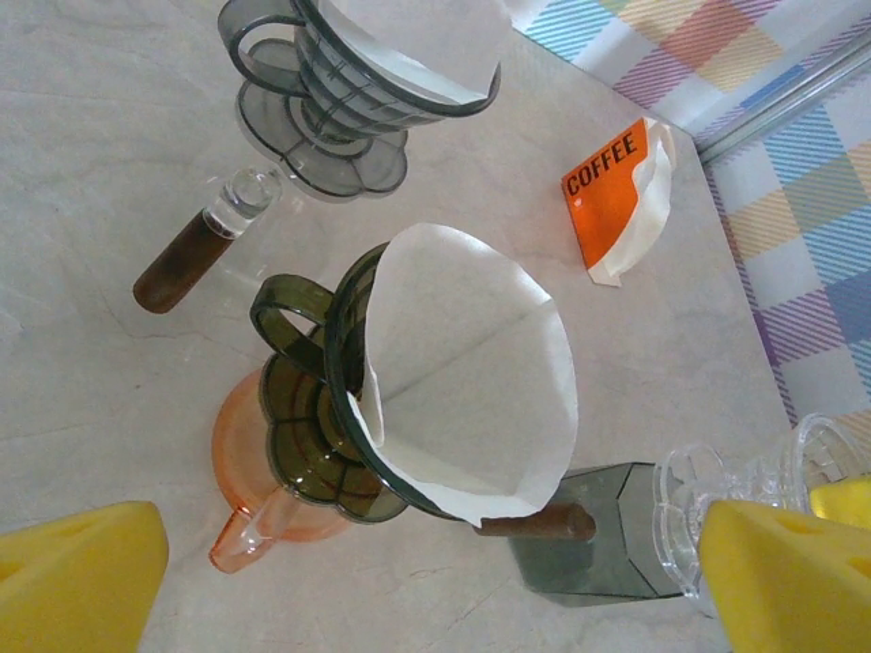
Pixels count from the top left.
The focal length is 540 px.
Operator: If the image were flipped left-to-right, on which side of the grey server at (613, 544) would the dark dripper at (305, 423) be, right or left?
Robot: right
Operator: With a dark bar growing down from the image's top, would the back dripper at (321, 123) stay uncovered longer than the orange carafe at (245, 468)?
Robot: no
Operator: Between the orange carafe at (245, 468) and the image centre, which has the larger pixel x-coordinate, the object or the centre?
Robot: the centre
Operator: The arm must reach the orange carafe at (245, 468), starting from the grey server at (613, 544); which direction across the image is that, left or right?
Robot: left
